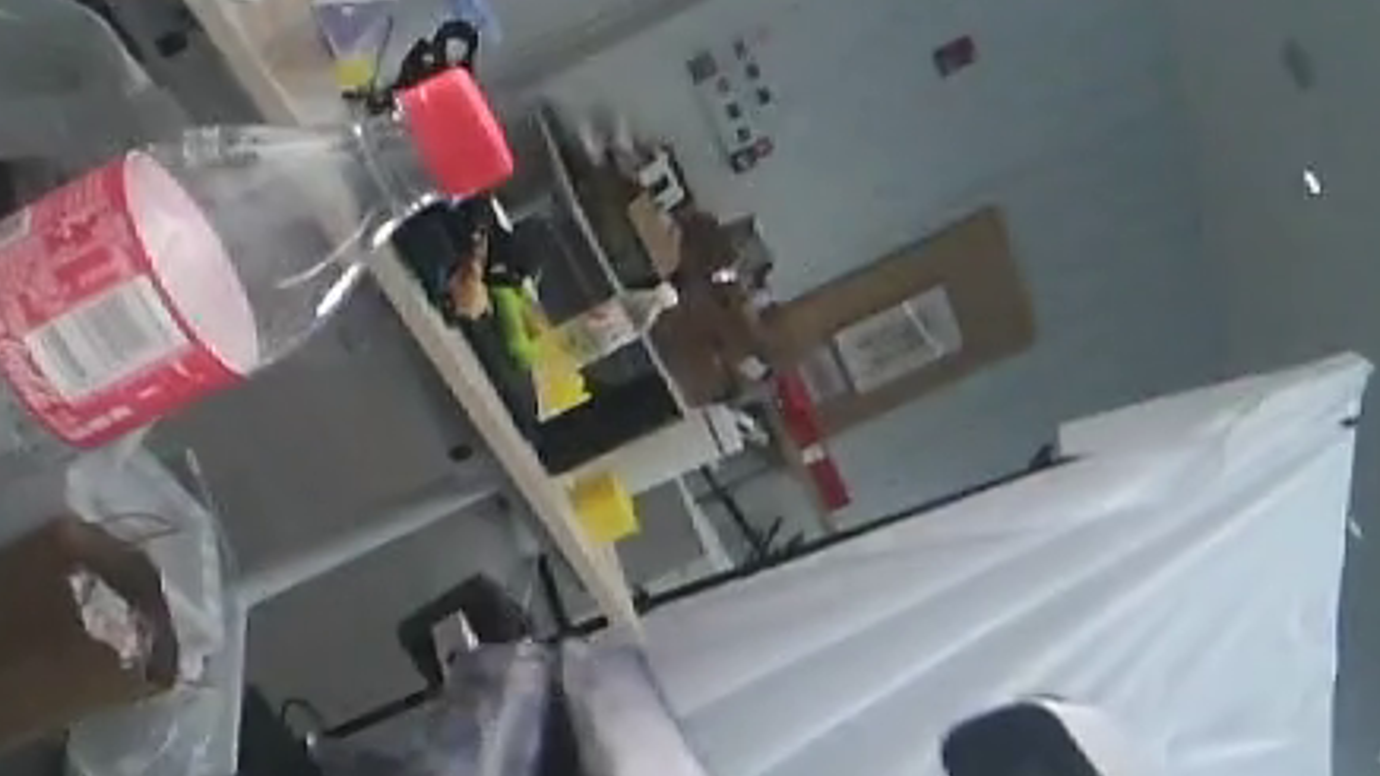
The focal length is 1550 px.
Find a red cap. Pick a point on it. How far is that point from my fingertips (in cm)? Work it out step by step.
Where the fingertips would meet: at (572, 760), depth ~ 12.0 cm
Red cap: at (447, 115), depth ~ 37.2 cm
Ahead = object depth - fingertip depth = 37.2 - 12.0 = 25.2 cm
Right of the fingertips ~ -2.6 cm
Down from the fingertips ~ -8.7 cm
Straight-line distance = sqrt(ahead**2 + right**2 + down**2) = sqrt(25.2**2 + (-2.6)**2 + (-8.7)**2) = 26.8 cm
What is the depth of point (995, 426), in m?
4.29
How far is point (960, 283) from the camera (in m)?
4.06
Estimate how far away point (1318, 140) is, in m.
3.45
